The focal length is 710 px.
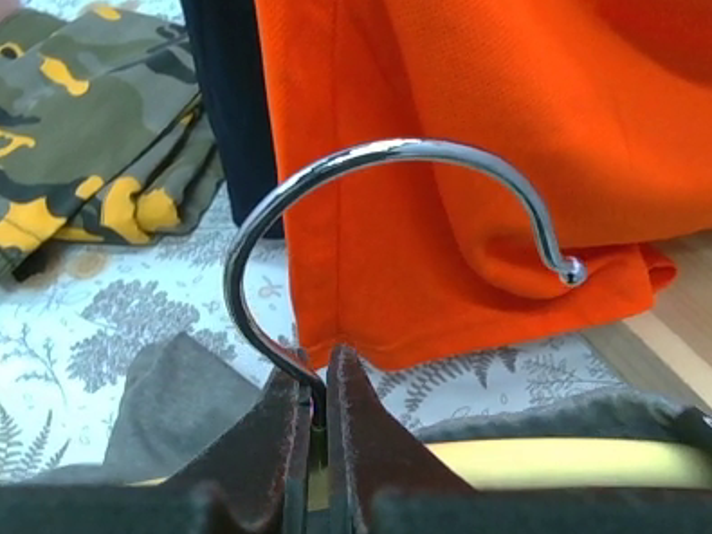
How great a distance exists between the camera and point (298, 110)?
25.4 cm

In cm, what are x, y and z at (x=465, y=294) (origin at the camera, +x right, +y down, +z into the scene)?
(5.6, 1.4, 36.4)

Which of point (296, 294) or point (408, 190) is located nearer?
point (408, 190)

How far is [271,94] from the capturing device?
253mm

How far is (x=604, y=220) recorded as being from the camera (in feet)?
0.994

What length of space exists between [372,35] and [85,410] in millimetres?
320

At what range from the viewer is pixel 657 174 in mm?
286

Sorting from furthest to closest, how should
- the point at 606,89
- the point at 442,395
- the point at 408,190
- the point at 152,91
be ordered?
the point at 152,91 → the point at 442,395 → the point at 408,190 → the point at 606,89

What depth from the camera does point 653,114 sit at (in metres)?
0.278

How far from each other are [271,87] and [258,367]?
0.233 m

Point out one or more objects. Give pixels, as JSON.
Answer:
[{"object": "metal hook", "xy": [383, 156]}]

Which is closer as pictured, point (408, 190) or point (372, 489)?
point (372, 489)

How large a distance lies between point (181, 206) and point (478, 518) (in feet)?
1.671

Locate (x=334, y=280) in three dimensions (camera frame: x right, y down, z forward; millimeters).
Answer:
(-10, 6, 321)

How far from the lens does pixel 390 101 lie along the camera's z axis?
0.268m

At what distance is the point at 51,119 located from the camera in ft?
1.881

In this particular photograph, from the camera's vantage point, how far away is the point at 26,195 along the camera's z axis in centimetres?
52.6

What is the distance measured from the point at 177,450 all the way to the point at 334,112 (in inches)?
8.66
